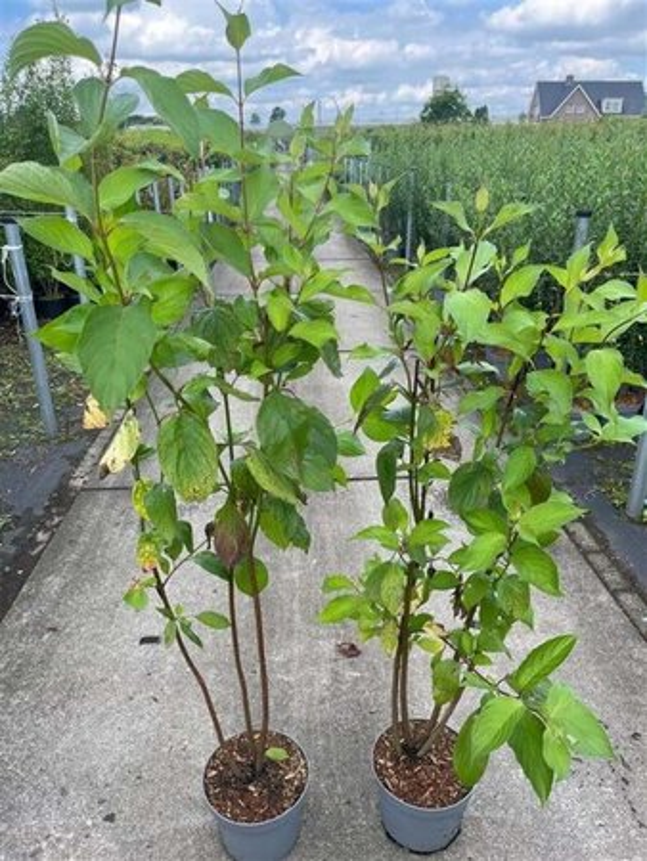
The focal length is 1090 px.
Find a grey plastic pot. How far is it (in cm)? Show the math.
Position in the image: (420, 821)
Opposite edges: (379, 808), (458, 833)
Span in pixels = √((458 - 379)² + (833 - 808)²) = 83 px
Physical span ≈ 15.3 cm
Depth = focal length · physical span / span in pixels = 1090 · 15.3 / 83 = 200.9 cm
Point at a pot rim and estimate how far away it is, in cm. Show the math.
Position in the image: (272, 819)
Opposite edges: (215, 816), (309, 770)
Span in pixels = √((309 - 215)² + (816 - 770)²) = 105 px
Physical span ≈ 18.9 cm
Depth = focal length · physical span / span in pixels = 1090 · 18.9 / 105 = 196.2 cm
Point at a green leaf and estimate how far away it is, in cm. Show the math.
Position in the image: (115, 351)
Opposite edges: (104, 408), (129, 305)
Span in pixels = √((129 - 104)² + (408 - 305)²) = 106 px
Physical span ≈ 12.8 cm
Depth = focal length · physical span / span in pixels = 1090 · 12.8 / 106 = 131.6 cm
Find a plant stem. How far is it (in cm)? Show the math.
Position in the image: (261, 653)
Opposite edges: (259, 500), (261, 772)
Span in pixels = √((261 - 259)² + (772 - 500)²) = 272 px
Physical span ≈ 49.9 cm
Depth = focal length · physical span / span in pixels = 1090 · 49.9 / 272 = 200.0 cm
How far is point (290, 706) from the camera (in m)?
2.406
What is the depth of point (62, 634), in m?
2.655
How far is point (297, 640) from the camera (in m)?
2.635
